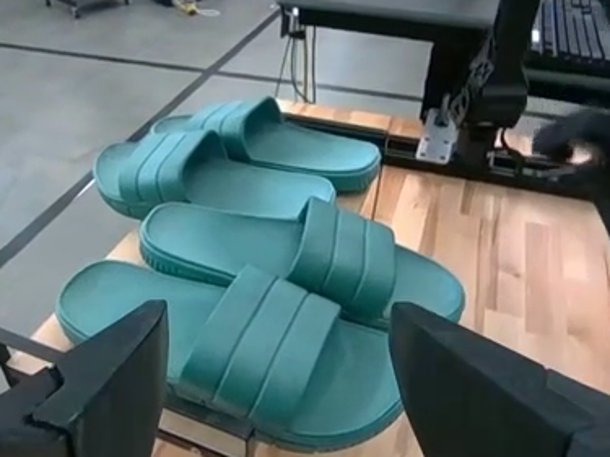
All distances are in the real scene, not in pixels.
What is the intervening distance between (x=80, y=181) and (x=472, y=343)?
250.8cm

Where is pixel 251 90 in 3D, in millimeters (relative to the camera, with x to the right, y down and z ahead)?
(-331, -834, 3171)

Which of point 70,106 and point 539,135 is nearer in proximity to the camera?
point 539,135

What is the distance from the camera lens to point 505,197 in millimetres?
925

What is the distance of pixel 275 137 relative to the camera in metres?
0.59

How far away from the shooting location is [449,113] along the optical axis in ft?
2.94

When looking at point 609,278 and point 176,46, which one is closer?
point 609,278

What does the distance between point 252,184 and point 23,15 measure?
4.74 metres

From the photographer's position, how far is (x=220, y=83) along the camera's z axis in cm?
322.4

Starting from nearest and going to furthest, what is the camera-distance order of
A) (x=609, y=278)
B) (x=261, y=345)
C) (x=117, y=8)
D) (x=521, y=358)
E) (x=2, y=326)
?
(x=521, y=358) → (x=261, y=345) → (x=609, y=278) → (x=2, y=326) → (x=117, y=8)

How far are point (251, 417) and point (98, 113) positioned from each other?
9.635 feet

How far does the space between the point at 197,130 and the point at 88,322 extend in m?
0.25

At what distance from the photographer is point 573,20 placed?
1.48 metres

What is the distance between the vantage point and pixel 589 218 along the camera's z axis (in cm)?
90.0

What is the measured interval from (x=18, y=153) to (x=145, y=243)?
2.52 m

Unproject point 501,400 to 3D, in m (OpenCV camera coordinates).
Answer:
(0.025, 0.023, 0.073)

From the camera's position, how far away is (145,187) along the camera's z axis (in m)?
0.48

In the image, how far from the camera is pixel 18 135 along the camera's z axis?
266.0cm

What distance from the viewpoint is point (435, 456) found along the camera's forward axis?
0.09 m

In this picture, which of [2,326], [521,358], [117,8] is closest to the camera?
[521,358]

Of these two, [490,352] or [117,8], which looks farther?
[117,8]

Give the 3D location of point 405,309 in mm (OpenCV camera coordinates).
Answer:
(19, 16, 104)

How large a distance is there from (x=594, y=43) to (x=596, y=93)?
0.15 meters
